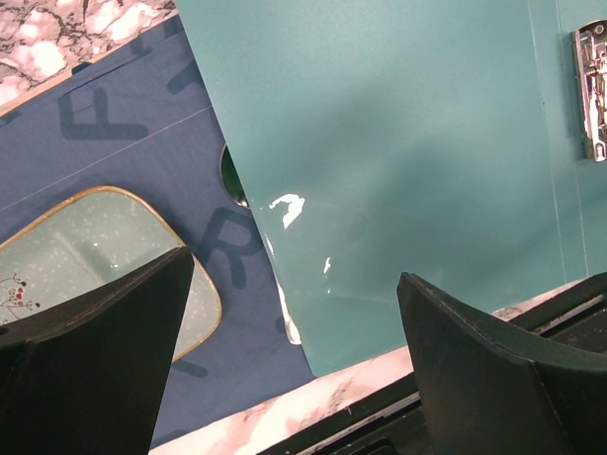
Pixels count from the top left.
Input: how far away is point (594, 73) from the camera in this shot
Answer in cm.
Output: Estimated at 28.5 centimeters.
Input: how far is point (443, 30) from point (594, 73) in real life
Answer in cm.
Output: That's roughly 12.1 centimeters.
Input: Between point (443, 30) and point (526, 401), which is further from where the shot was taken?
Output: Point (443, 30) is further away.
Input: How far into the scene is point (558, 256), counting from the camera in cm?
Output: 32.6 centimeters.
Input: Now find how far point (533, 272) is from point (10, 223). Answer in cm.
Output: 41.3 centimeters or so.
